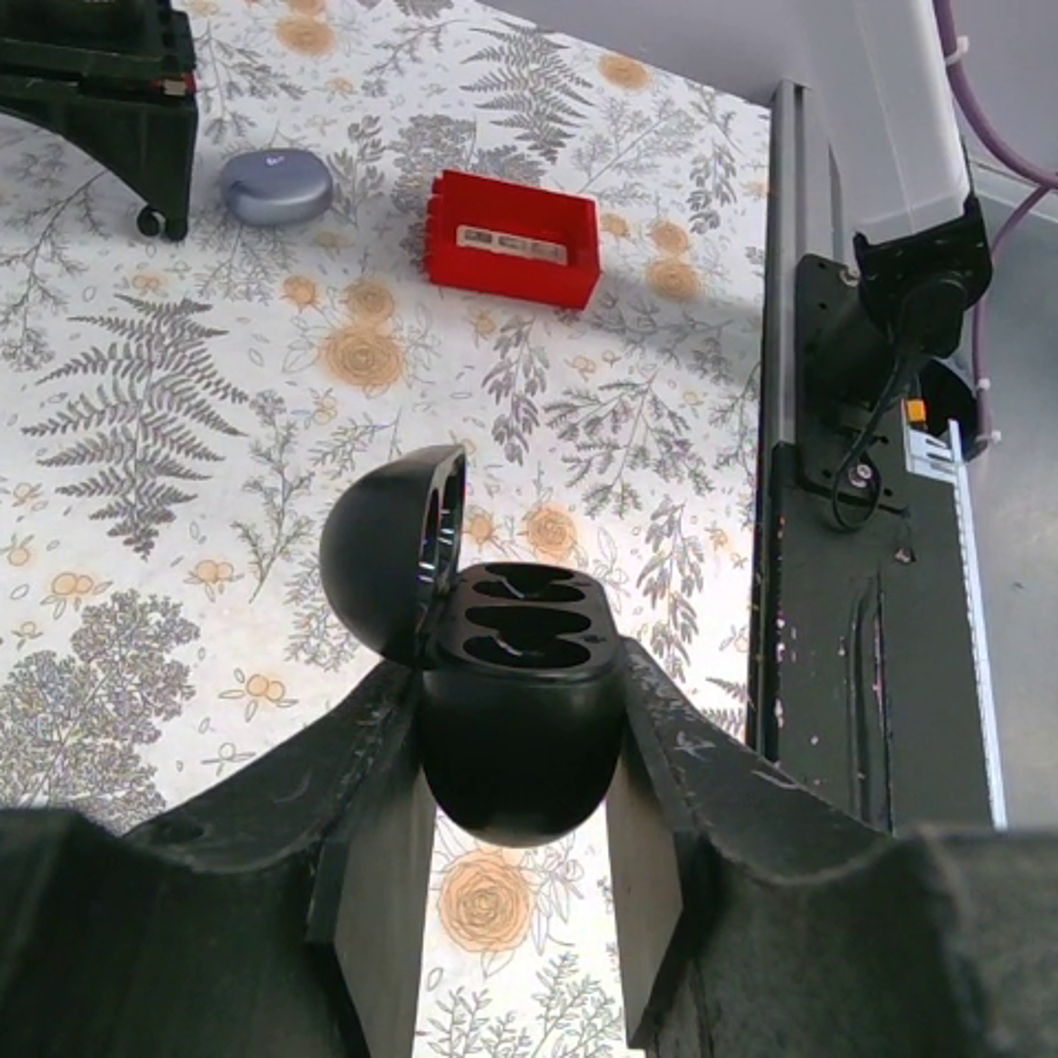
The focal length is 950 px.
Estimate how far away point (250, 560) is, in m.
0.444
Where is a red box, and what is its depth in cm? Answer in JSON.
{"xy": [512, 236], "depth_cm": 59.5}
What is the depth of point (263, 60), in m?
0.620
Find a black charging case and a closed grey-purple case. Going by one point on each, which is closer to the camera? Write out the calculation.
Black charging case: at (521, 706), depth ≈ 10.2 cm
Closed grey-purple case: at (274, 186), depth ≈ 53.4 cm
Comparison: 10.2 < 53.4
Closer to the camera: black charging case
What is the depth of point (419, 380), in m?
0.523
